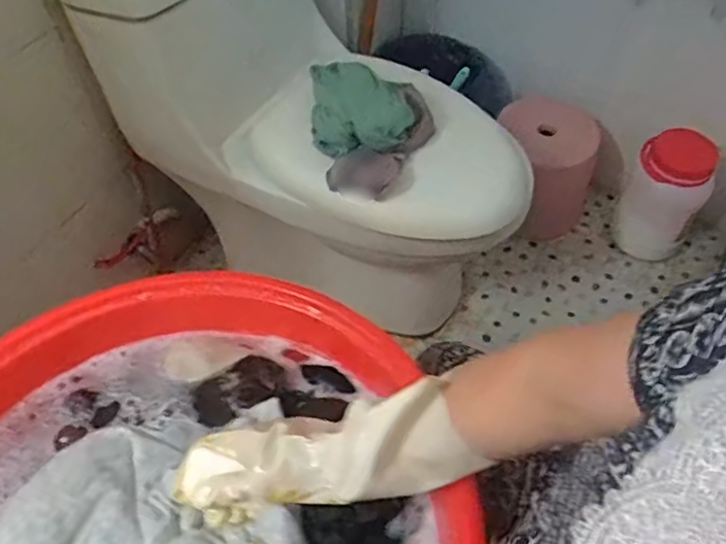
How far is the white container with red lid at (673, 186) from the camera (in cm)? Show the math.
Endpoints: (694, 129), (638, 259)
Real size ≈ 32.3 cm
Apparent size = √((694 - 638)² + (259 - 129)²) = 142 px
Focal length ≈ 600 px
Distance from the camera = focal length × real size / apparent size = 600 × 32.3 / 142 = 136.5 cm
